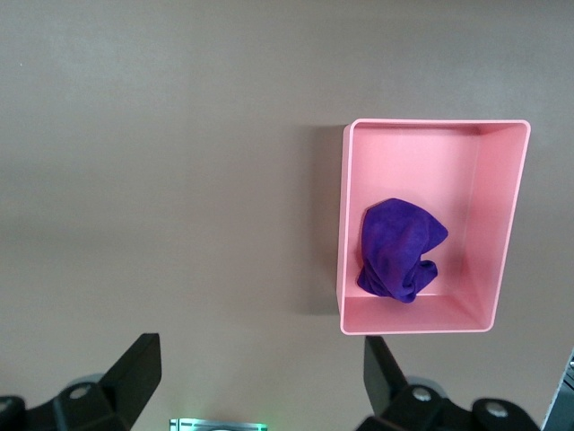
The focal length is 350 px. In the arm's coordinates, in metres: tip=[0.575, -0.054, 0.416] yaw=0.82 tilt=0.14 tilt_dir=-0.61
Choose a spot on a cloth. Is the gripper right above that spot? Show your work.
Cloth: at (400, 248)
Where the gripper would land: (274, 189)
Error right in the picture ≈ 0.195 m
Error up in the picture ≈ -0.085 m
Picture right, in the arm's axes = (cos(yaw), sin(yaw)) = (cos(0.82), sin(0.82)) = (0.682, 0.731)
Picture up, in the arm's axes = (-sin(yaw), cos(yaw)) = (-0.731, 0.682)
Move = error right · picture right + error up · picture up = 0.195 · (0.682, 0.731) + (-0.085) · (-0.731, 0.682) = (0.195, 0.085) m
Target = tip + move = (0.575, -0.054) + (0.195, 0.085) = (0.770, 0.031) m
Length of the move = √(0.195² + 0.085²) = 0.213 m
Lined up (within 0.02 m)? 0.213 ≥ 0.02, so no
